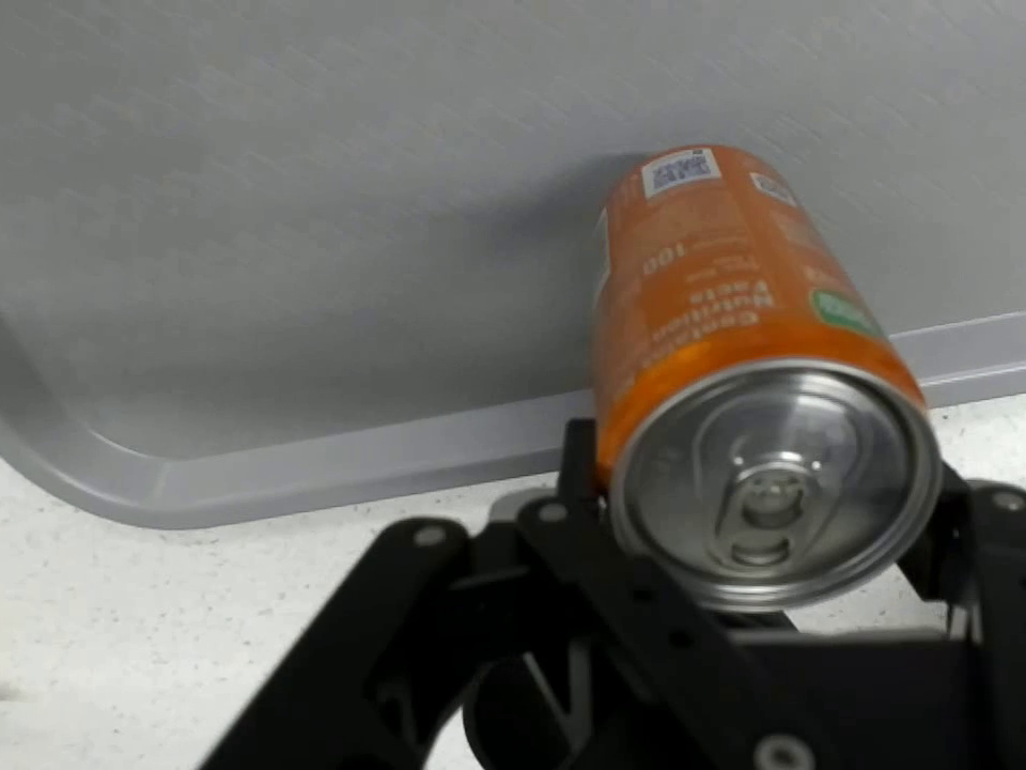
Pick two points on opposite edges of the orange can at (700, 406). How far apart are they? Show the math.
Actual size ≈ 5.5 cm
Opposite edges: (600, 472), (862, 301)
Size in pixels = sqrt((862 - 600)^2 + (472 - 301)^2) = 313 px
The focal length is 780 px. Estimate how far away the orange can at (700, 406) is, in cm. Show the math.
Distance from the camera = focal length * actual size / size in pixels = 780 * 5.5 / 313 = 13.7 cm
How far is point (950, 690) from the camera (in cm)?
8.6
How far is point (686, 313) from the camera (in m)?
0.136
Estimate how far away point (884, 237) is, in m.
0.235
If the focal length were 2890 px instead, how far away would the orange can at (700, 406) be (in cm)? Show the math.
Distance from the camera = focal length * actual size / size in pixels = 2890 * 5.5 / 313 = 50.8 cm
